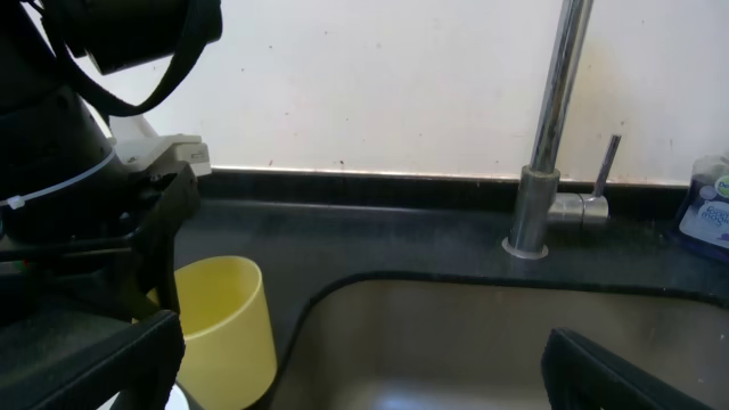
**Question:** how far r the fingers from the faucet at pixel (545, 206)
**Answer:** It measures 33.1 cm.

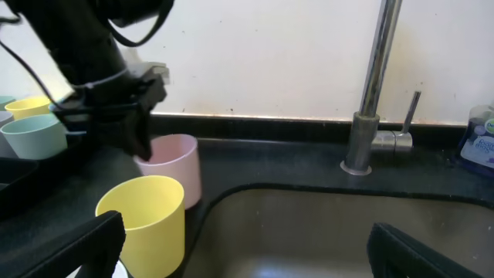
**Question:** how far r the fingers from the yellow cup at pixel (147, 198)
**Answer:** It measures 19.7 cm.

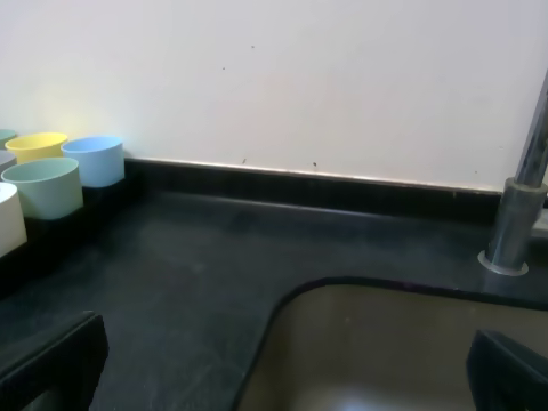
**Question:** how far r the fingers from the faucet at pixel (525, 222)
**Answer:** It measures 34.4 cm.

